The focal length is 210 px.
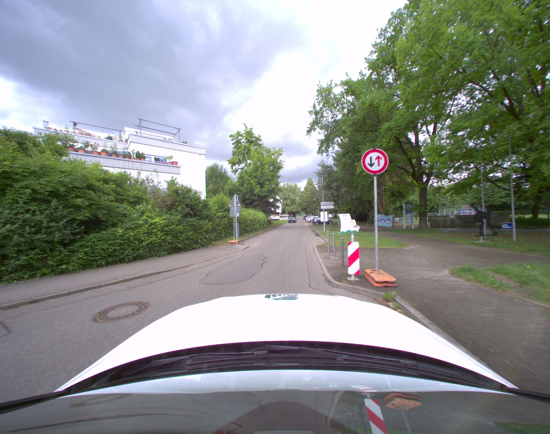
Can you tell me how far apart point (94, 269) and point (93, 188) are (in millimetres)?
2621

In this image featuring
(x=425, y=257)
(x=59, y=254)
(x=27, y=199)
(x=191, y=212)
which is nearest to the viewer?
(x=27, y=199)

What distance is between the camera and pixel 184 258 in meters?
8.04

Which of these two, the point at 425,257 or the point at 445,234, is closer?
the point at 425,257

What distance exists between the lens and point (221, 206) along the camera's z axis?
13.8m

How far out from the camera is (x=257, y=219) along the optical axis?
71.7ft

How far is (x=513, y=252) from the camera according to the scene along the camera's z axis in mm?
9235

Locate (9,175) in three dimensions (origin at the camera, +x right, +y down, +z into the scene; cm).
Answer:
(-738, -109, 564)

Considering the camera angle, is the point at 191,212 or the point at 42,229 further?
the point at 191,212

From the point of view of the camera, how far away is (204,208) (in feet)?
37.6

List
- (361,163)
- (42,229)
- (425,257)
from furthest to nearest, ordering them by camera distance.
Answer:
(425,257), (42,229), (361,163)

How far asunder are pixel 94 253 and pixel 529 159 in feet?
53.0

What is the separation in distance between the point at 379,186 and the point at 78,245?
2993 centimetres

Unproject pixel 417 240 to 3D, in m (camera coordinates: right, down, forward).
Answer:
(9.34, 1.64, 13.91)

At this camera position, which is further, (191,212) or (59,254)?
(191,212)

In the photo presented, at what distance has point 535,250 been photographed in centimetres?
938

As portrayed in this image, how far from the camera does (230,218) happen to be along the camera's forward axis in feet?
46.2

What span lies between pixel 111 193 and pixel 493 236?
22.5 metres

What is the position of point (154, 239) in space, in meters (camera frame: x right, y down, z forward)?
(-4.90, 0.93, 8.08)

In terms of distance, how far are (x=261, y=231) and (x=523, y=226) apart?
29530mm

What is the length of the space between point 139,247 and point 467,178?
875 inches

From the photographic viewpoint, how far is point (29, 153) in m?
6.48

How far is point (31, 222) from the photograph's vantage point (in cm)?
528
